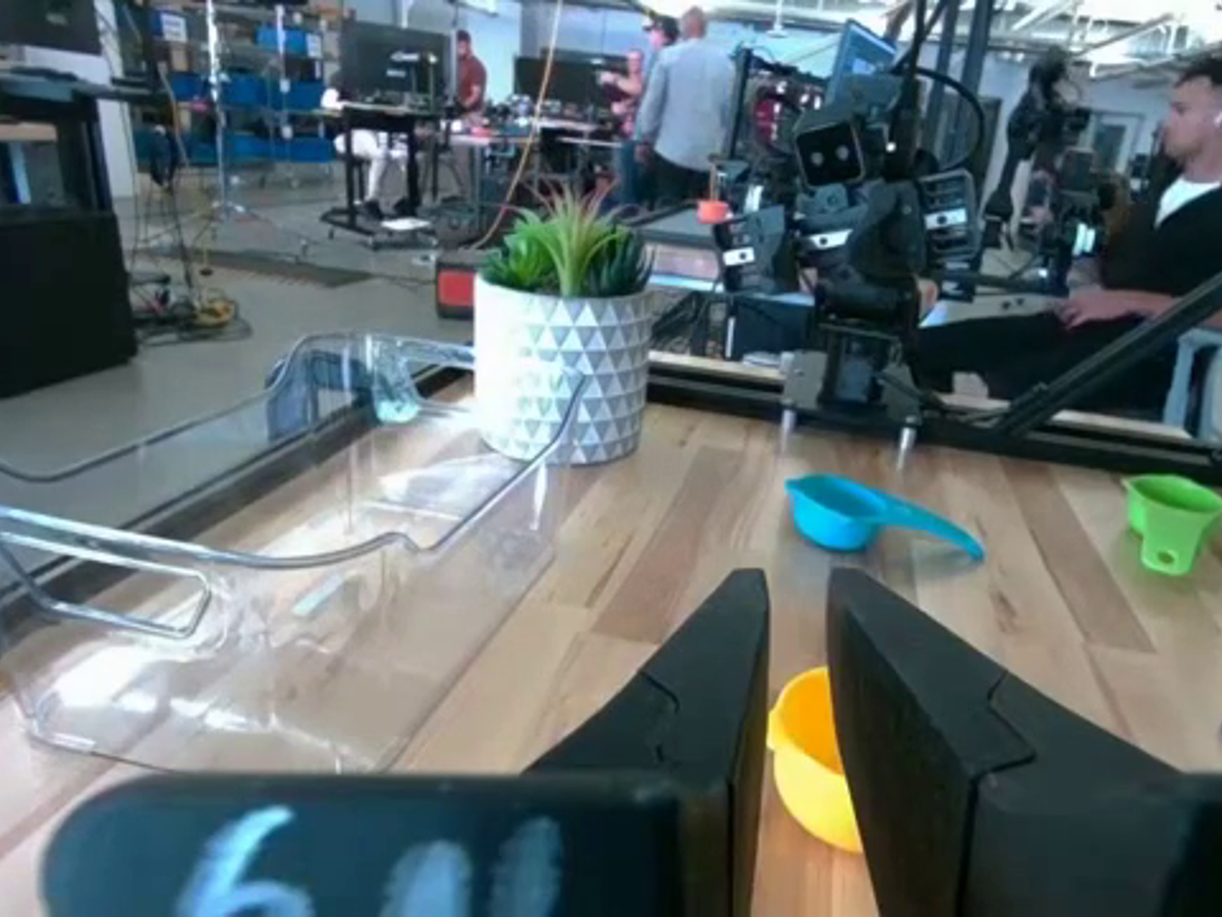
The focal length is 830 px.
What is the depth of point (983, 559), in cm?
54.3
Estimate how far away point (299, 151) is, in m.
4.446
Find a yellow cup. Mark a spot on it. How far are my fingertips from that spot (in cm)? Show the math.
Where the fingertips would meet: pixel (804, 610), depth ≈ 11.0 cm
Yellow cup: pixel (810, 780), depth ≈ 29.4 cm
Ahead = object depth - fingertip depth = 29.4 - 11.0 = 18.4 cm
Right of the fingertips ≈ 1.9 cm
Down from the fingertips ≈ 9.3 cm
Straight-line distance = sqrt(ahead^2 + right^2 + down^2) = sqrt(18.4^2 + 1.9^2 + 9.3^2) = 20.7 cm
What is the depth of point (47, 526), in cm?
25.1
